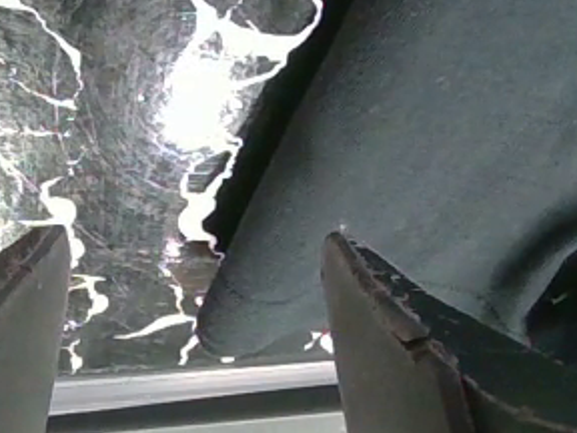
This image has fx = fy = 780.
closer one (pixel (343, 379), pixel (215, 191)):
pixel (343, 379)
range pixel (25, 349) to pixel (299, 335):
14 centimeters
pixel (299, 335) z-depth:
25 centimeters
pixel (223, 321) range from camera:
20 centimeters
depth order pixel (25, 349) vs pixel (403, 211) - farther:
pixel (403, 211)
